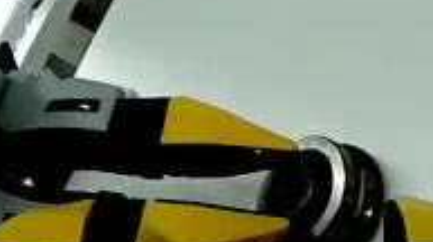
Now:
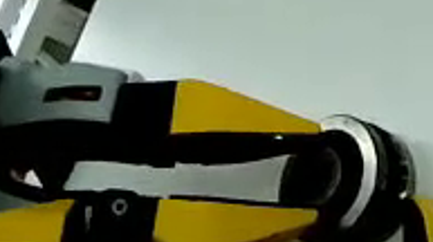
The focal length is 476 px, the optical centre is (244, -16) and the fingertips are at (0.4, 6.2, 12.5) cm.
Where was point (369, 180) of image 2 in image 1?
[337, 196]
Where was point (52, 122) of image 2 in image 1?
[53, 129]
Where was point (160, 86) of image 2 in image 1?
[154, 101]
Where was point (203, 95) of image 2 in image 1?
[192, 111]
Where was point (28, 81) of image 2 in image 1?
[32, 92]
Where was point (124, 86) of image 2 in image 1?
[121, 100]
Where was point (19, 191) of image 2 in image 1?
[20, 192]
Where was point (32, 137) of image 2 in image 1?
[32, 143]
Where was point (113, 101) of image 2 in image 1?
[110, 114]
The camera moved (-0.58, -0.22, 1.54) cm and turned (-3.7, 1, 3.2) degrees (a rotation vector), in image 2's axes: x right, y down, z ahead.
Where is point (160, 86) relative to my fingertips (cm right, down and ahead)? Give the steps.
Same point in image 1: (154, 101)
Lens distortion: too large to triangulate
Depth by eye ≈ 15.3 cm
Right of the camera ≈ -2.8 cm
Down from the camera ≈ 3.4 cm
From the fingertips = (right, down, depth) - fingertips = (-2.8, 3.4, 15.3) - (0.4, 6.2, 12.5) = (-3.2, -2.8, 2.8) cm
If I closed now, would that point be between the fingertips? no
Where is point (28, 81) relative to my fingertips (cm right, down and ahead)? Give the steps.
Same point in image 1: (32, 92)
Lens distortion: too large to triangulate
Depth by eye ≈ 16.7 cm
Right of the camera ≈ -8.3 cm
Down from the camera ≈ 3.7 cm
From the fingertips = (right, down, depth) - fingertips = (-8.3, 3.7, 16.7) - (0.4, 6.2, 12.5) = (-8.7, -2.5, 4.2) cm
If I closed now, would that point be between the fingertips? no
